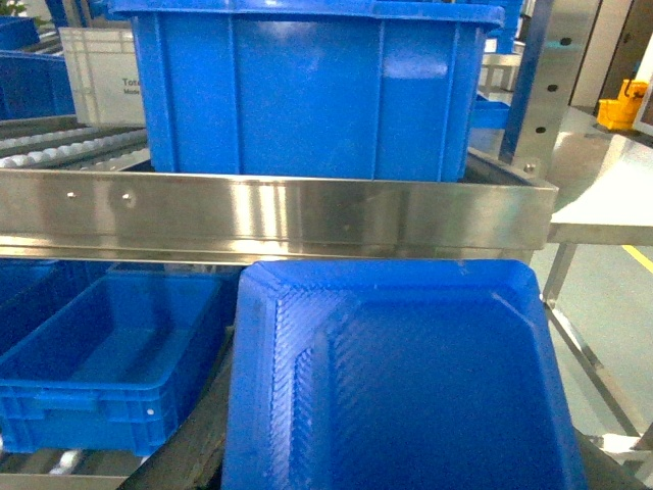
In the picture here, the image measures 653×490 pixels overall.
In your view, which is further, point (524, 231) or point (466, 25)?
point (524, 231)

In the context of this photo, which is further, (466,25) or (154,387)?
(154,387)

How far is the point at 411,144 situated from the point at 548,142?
9.42 inches

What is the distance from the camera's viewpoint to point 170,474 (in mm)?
62

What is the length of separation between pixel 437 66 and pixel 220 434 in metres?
0.383

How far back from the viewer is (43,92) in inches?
43.40

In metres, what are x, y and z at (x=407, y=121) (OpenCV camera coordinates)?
(0.068, -0.128, 0.394)

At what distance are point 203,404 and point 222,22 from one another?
1.242 ft

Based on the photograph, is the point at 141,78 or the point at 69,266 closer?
the point at 141,78

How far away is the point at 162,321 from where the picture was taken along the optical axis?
1.098 meters

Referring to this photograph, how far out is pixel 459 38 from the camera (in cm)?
36.6

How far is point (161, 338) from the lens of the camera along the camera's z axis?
1072 millimetres

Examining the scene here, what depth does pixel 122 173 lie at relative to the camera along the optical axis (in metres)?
0.407

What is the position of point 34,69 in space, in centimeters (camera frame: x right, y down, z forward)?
(-78.3, -48.4, 106.7)

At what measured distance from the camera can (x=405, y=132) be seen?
398mm

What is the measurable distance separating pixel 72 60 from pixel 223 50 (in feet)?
2.721

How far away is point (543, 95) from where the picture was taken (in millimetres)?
498

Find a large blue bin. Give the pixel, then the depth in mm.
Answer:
[306,93], 385 mm
